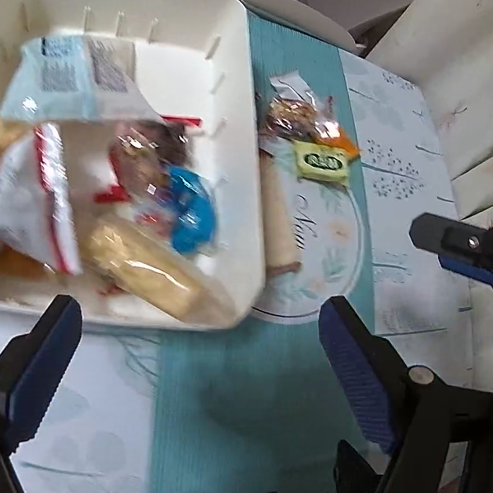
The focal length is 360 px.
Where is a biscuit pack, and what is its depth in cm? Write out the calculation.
Location: (140, 271)
Endpoints: (89, 230), (206, 309)
Span in the image = sqrt((206 - 89)^2 + (309 - 230)^2) = 141 px
Real span: about 8.8 cm
Depth = focal length * real span / span in the image = 360 * 8.8 / 141 = 22.5 cm
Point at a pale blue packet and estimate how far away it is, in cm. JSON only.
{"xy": [71, 81], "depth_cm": 26.4}
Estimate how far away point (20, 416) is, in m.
0.07
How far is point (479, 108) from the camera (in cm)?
41.4
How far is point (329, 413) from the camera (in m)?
0.29
